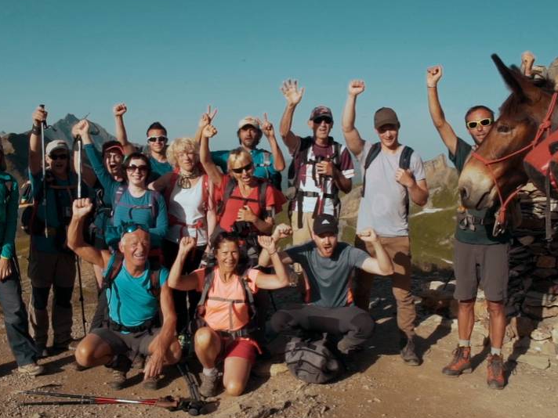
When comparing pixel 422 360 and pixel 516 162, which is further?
pixel 422 360

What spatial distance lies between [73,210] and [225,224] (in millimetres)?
1815

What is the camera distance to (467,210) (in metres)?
5.58

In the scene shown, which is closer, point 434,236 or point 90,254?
point 90,254

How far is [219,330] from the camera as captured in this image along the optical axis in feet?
19.4

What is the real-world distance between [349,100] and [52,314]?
4.96 meters

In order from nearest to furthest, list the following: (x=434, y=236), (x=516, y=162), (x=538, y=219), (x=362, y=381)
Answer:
(x=516, y=162) → (x=362, y=381) → (x=538, y=219) → (x=434, y=236)

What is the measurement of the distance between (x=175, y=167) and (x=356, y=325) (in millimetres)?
3156

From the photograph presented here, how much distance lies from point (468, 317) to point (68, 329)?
5235 millimetres

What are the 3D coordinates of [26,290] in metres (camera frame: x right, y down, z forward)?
(-7.09, 2.27, 14.34)

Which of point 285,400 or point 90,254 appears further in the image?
point 90,254

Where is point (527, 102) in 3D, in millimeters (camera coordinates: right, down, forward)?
(2269, -979, 4924)

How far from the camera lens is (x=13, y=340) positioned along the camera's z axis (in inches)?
245

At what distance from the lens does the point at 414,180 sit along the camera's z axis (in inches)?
244

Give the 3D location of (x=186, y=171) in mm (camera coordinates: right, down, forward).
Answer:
(-1207, -483, 6736)

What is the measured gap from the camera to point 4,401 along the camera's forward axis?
17.9ft

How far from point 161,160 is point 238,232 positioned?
2.07 meters

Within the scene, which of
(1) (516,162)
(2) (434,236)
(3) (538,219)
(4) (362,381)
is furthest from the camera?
(2) (434,236)

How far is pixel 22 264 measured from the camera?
85.8 feet

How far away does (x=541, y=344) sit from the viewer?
7.21 m

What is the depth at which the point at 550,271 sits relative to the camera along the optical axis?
8.34 meters

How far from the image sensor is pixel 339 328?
6056mm

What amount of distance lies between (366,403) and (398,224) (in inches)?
86.0
